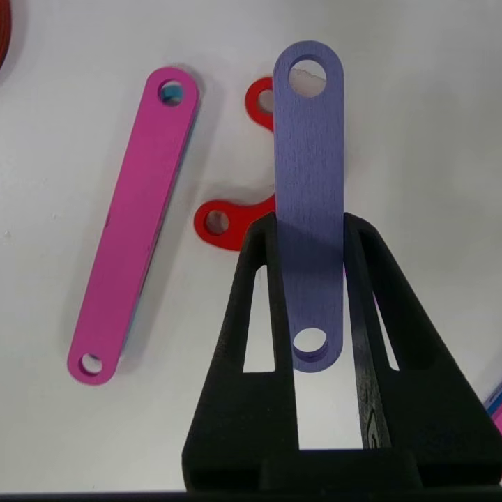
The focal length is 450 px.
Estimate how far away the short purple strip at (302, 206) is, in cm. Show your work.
Actual size ≈ 1.9 cm
Edges: (275, 206), (343, 206)
Apparent size = 343 - 275 = 68 px
Depth = focal length × actual size / apparent size = 450 × 1.9 / 68 = 12.6 cm
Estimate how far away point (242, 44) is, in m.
0.172
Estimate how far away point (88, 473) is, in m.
0.203
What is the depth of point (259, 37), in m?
0.171
